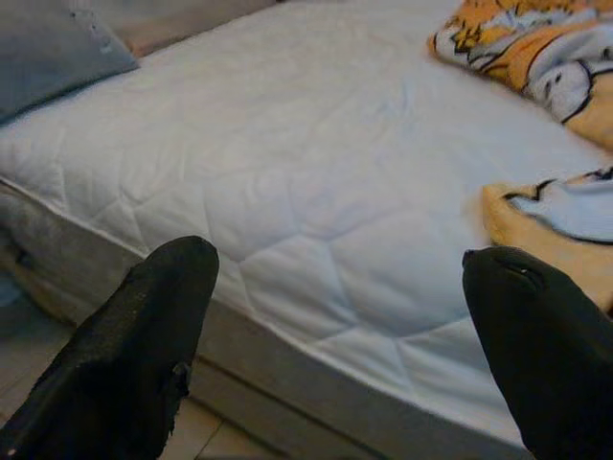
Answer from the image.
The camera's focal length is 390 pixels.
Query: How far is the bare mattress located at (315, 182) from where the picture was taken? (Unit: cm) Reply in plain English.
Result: In camera coordinates, the bare mattress located at (315, 182) has a depth of 45.0 cm.
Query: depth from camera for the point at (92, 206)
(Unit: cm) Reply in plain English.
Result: The range from the camera to the point at (92, 206) is 58.1 cm.
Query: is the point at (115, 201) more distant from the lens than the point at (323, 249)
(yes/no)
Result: yes
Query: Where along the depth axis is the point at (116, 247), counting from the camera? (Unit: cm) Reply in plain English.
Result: From the viewpoint of this photo, the point at (116, 247) is 57.3 cm away.
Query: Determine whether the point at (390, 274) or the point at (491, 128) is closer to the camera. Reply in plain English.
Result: Of the point at (491, 128) and the point at (390, 274), the one nearer the lens is the point at (390, 274).
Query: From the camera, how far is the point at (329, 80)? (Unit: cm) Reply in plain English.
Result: The camera depth at the point at (329, 80) is 69.6 cm.
